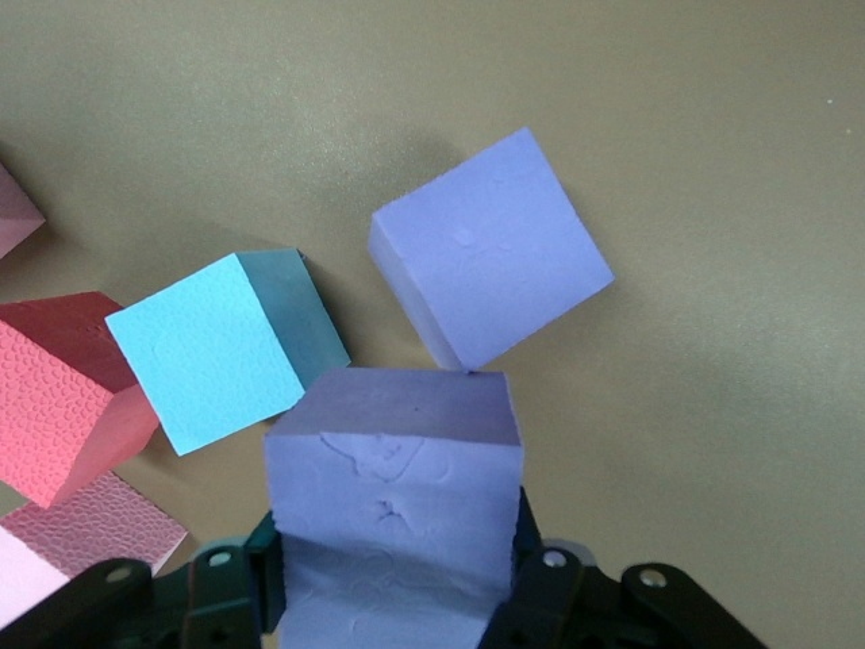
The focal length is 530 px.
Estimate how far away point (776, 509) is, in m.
0.247
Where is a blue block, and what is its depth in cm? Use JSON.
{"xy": [223, 350], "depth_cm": 19.2}
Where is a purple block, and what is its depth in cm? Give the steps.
Position in the image: (484, 253)
Opposite edges: (440, 175), (532, 333)
Size in pixels = sqrt((532 - 440)^2 + (333 - 175)^2) = 183 px
Real size: about 6.0 cm
Depth = focal length * real size / size in pixels = 530 * 6.0 / 183 = 17.4 cm
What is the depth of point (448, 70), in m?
0.225
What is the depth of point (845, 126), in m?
0.217
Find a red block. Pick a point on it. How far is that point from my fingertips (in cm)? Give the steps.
Where the fingertips would meet: pixel (403, 528), depth: about 16.4 cm
Red block: pixel (76, 413), depth: about 20.0 cm
Ahead = object depth - fingertip depth = 20.0 - 16.4 = 3.6 cm
Right of the fingertips: about -12.9 cm
Down from the fingertips: about -3.0 cm
Distance = sqrt(ahead^2 + right^2 + down^2) = sqrt(3.6^2 + (-12.9)^2 + (-3.0)^2) = 13.7 cm
